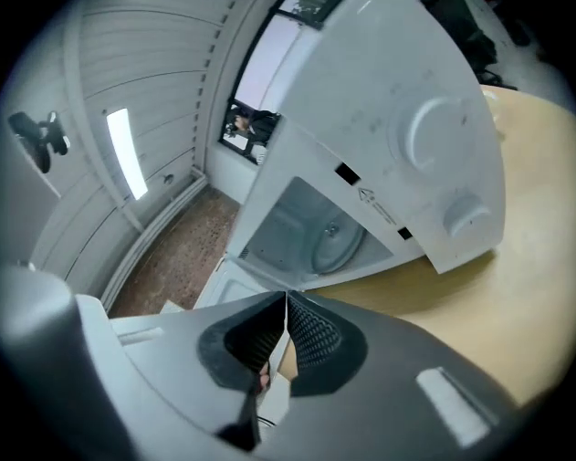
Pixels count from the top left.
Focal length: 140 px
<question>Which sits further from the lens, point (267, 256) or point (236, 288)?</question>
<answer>point (267, 256)</answer>
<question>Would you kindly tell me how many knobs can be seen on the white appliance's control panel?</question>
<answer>There are two knobs visible on the control panel.</answer>
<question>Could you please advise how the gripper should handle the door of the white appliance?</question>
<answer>Please move the door gently along its hinged swing, without forcing it or bumping the appliance.</answer>
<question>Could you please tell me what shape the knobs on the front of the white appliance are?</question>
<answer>The knobs on the front of the white appliance are round.</answer>
